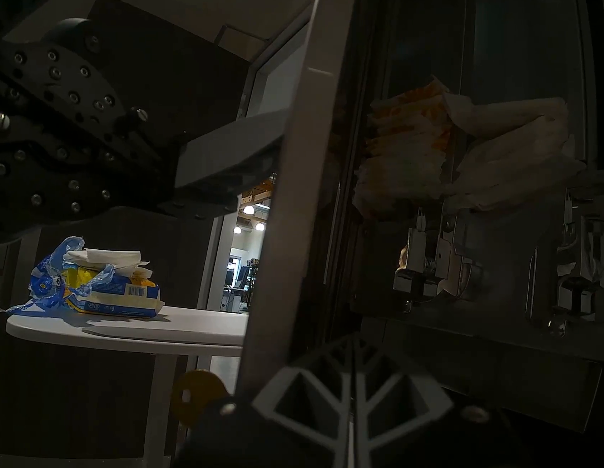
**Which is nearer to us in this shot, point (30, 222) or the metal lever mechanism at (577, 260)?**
Point (30, 222).

